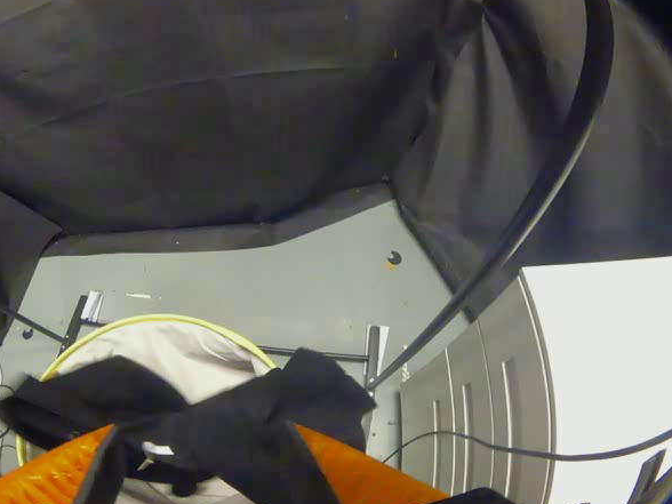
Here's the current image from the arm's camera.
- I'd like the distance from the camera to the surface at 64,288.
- 0.89 m.
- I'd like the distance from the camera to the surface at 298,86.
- 0.74 m.
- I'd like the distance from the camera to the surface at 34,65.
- 0.51 m.
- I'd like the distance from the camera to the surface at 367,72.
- 0.75 m.
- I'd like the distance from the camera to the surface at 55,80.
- 0.56 m.
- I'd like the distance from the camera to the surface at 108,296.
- 0.90 m.
